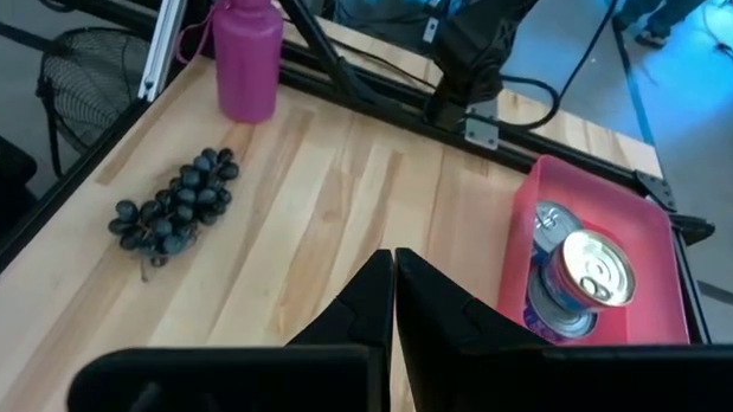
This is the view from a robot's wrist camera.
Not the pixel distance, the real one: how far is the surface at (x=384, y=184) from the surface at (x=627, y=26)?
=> approx 3705 mm
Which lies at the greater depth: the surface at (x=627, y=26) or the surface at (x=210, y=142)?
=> the surface at (x=627, y=26)
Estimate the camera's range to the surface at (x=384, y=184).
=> Around 493 mm.
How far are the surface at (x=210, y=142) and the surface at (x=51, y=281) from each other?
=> It comes to 209 mm.
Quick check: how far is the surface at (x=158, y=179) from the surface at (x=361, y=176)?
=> They're about 233 mm apart.
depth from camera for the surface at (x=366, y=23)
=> Roughly 2066 mm.
